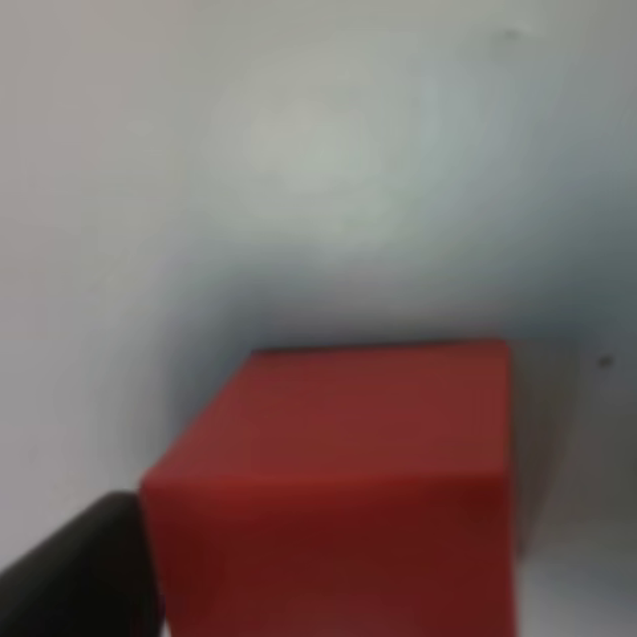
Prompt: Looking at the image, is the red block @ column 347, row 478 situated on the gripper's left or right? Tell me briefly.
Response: Confirmed: left.

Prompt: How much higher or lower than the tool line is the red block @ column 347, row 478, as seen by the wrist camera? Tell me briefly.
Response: Looks like 2.9 cm up.

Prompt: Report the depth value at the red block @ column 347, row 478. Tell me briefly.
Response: 8.0 cm.

